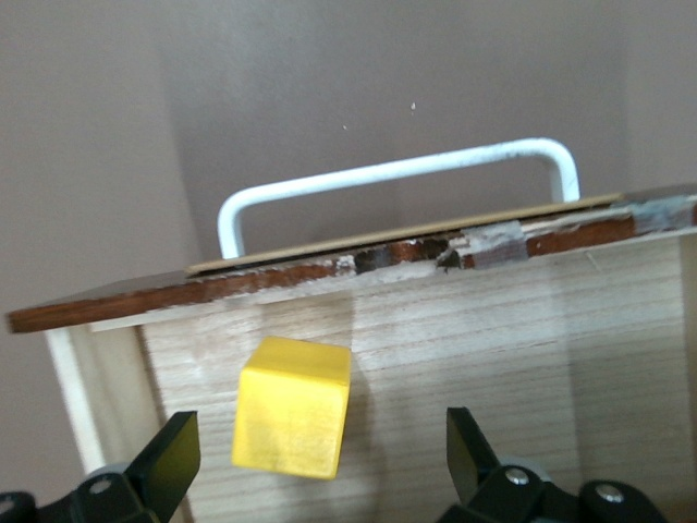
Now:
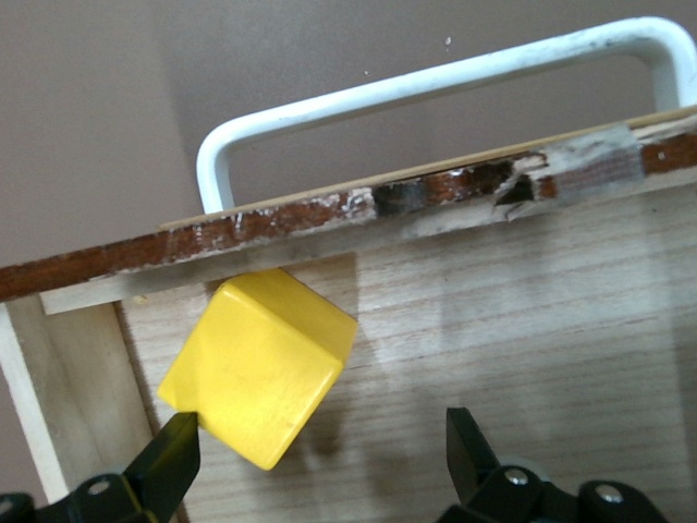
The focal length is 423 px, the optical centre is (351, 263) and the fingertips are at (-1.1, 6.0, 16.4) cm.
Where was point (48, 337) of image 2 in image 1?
[93, 350]
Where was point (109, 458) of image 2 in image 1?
[131, 447]
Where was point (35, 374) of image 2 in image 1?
[85, 379]
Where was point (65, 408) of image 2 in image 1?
[104, 406]
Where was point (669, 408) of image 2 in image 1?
[564, 408]
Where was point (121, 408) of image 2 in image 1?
[139, 406]
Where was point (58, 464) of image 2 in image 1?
[99, 450]
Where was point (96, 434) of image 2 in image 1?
[123, 427]
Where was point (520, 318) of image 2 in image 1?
[458, 340]
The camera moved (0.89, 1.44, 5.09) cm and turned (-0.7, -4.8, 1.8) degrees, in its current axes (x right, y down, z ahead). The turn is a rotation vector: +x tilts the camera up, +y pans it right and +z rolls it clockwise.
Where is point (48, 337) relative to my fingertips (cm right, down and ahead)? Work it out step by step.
Match in image 1: (93, 350)
Lens distortion: small
Corrected for the turn = (93, 350) rotated by (0.7, 4.8, -1.8) degrees = (142, 348)
Shift in x = 142 - 48 = 94 px
Pixels from centre = 142 - 351 = -209 px
Depth = (focal length * move right - pixels from centre * move ahead) / shift = (423 * 0.89 - (-209) * 5.09) / 94 = (376.47 - (-1063.81)) / 94 = 1440.28 / 94 = 15.3 cm
Right of the camera = (x - centre x) * depth / focal length = (48 - 351) * 15.3 / 423 = -11.0 cm
Down from the camera = (y - centre y) * depth / focal length = (337 - 263) * 15.3 / 423 = 2.7 cm
Offset = (right, down, depth) - fingertips = (-11.0, 2.7, 15.3) - (-1.1, 6.0, 16.4) = (-9.9, -3.3, -1.1) cm
Would closing now pinch that exact spot? no
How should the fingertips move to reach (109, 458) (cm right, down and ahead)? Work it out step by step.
Match in image 1: (131, 447)
Lens distortion: small
Corrected for the turn = (131, 447) rotated by (0.7, 4.8, -1.8) degrees = (181, 440)
Shift in x = 181 - 109 = 72 px
Pixels from centre = 181 - 351 = -170 px
Depth = (focal length * move right - pixels from centre * move ahead) / shift = (423 * 0.89 - (-170) * 5.09) / 72 = (376.47 - (-865.3)) / 72 = 1241.77 / 72 = 17.2 cm
Right of the camera ~ -10.0 cm
Down from the camera ~ 8.0 cm
Offset = (right, down, depth) - fingertips = (-10.0, 8.0, 17.2) - (-1.1, 6.0, 16.4) = (-8.9, 2.0, 0.8) cm
Would closing now pinch that exact spot? no
